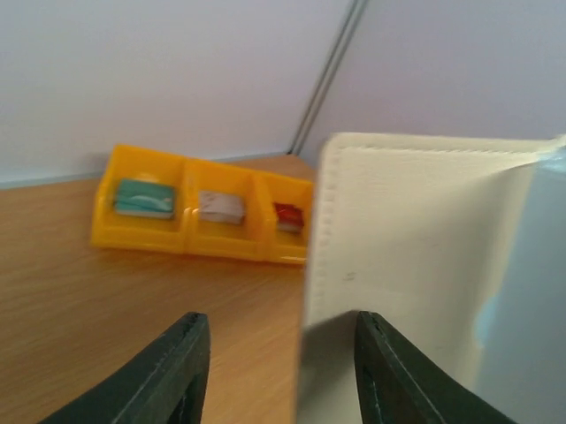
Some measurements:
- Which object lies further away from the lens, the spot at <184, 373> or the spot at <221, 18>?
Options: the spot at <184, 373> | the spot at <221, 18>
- the spot at <221, 18>
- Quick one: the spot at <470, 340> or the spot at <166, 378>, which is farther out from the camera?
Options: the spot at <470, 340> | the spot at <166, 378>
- the spot at <470, 340>
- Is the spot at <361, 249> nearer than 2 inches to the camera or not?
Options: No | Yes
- No
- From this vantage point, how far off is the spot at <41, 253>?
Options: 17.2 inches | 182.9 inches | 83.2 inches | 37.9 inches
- 17.2 inches
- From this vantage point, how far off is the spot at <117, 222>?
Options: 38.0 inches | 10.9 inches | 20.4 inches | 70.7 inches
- 20.4 inches
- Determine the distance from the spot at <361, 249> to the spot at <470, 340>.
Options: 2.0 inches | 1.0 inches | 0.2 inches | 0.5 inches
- 2.0 inches
